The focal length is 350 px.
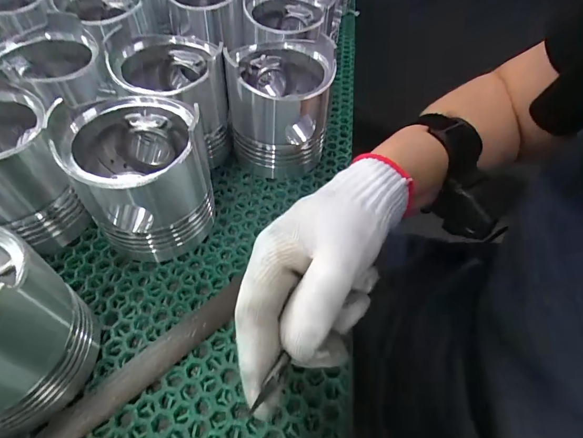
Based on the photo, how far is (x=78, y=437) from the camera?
7.39 inches

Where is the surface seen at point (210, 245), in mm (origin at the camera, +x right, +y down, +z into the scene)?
(-62, 20, 271)

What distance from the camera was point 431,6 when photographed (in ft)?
1.978

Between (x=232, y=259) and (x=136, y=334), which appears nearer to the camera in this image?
(x=136, y=334)

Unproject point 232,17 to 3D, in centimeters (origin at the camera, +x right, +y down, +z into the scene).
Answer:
(-5.6, -19.3, 33.8)

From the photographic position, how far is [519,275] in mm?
206

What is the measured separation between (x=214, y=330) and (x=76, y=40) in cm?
25.2

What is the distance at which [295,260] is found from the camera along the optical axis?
18.3 cm

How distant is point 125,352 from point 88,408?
33mm

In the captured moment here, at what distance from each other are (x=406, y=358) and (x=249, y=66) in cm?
30.7

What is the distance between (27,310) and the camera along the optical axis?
207 mm

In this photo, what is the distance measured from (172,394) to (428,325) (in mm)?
261

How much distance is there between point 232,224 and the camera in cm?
28.3

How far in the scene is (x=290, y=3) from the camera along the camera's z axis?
0.354 m

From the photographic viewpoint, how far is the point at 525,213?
0.207m

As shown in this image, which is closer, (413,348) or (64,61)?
(64,61)

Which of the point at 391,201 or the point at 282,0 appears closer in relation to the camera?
the point at 391,201

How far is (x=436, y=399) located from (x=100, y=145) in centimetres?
33.8

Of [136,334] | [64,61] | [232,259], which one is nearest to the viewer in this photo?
[136,334]

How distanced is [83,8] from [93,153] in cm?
18.5

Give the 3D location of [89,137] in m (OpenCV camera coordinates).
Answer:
(-0.138, -0.056, 0.241)

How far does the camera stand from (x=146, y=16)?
0.329 meters

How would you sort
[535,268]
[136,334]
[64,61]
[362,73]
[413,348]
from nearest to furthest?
[535,268], [136,334], [64,61], [413,348], [362,73]
